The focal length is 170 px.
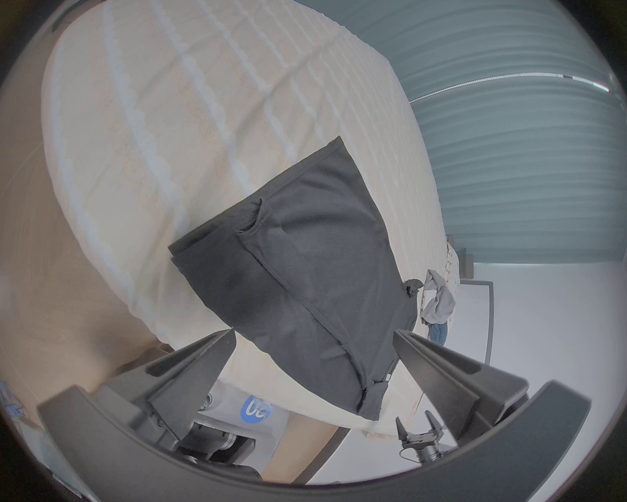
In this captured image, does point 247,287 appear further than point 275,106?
No

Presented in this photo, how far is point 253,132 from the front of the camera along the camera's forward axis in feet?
0.532

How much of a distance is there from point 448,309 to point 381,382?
472 millimetres

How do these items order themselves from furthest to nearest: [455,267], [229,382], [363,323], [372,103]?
[455,267], [372,103], [363,323], [229,382]

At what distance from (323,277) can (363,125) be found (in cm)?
34.4

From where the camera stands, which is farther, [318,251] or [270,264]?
[318,251]

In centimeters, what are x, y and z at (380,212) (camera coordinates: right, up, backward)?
(14.5, 8.3, -35.4)

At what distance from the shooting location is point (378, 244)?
33.1 cm

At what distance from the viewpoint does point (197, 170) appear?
127 mm

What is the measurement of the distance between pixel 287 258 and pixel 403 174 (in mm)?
500

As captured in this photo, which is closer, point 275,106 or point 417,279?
point 275,106

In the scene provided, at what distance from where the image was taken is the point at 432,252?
0.780m

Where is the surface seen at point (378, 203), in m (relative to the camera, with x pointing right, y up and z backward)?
(0.138, 0.101, -0.348)

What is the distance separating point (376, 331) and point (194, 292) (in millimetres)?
350

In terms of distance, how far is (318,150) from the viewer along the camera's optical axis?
0.741 ft

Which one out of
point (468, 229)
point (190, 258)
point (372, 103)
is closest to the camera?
point (190, 258)

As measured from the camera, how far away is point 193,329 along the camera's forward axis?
125 mm

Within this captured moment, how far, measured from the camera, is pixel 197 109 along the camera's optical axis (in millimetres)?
117

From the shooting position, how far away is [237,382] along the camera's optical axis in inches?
6.01

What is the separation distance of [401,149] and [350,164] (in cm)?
39.5

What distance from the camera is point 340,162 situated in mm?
248

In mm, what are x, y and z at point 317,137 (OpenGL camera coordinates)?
(6, 169, -229)

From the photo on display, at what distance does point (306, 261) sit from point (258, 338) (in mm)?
102
